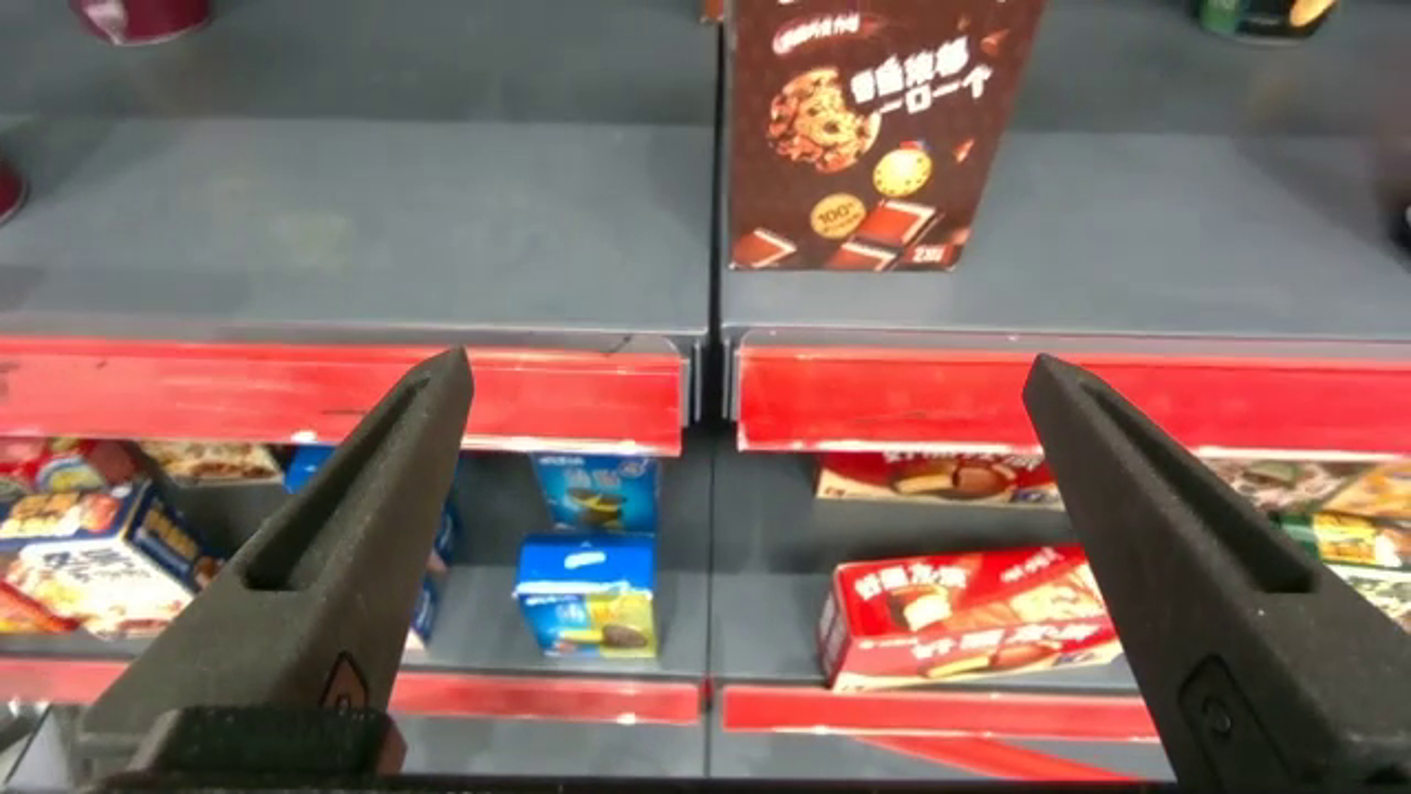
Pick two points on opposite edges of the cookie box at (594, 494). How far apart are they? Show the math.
Real span ≈ 9.8 cm
Edges: (545, 494), (655, 494)
Span in pixels = 655 − 545 = 110 px
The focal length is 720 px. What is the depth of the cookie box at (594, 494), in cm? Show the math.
Distance from the camera = focal length × real span / span in pixels = 720 × 9.8 / 110 = 64.1 cm
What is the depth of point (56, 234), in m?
0.306
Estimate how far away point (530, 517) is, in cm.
69.9
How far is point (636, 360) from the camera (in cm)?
28.2
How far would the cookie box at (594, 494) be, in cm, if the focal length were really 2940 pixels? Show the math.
Distance from the camera = focal length × real span / span in pixels = 2940 × 9.8 / 110 = 261.9 cm
